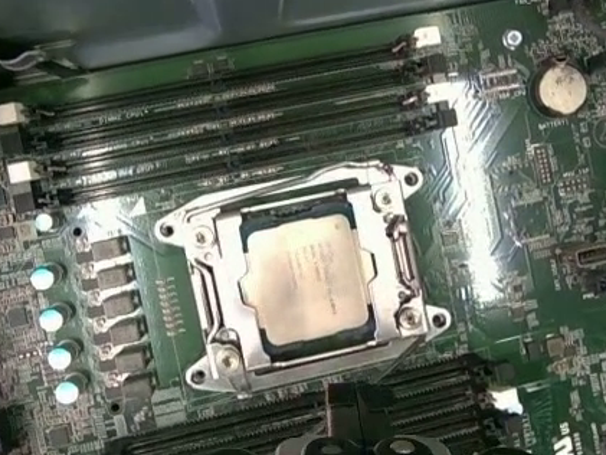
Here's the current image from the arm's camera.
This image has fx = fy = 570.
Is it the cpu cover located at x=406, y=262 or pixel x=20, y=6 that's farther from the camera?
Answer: the cpu cover located at x=406, y=262
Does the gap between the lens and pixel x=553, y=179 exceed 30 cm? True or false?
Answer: false
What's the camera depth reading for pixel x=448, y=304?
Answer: approx. 22.4 cm
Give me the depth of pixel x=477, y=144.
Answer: approx. 22.1 cm
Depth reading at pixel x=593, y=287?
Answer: approx. 22.6 cm
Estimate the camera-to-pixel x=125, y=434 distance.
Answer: approx. 21.6 cm
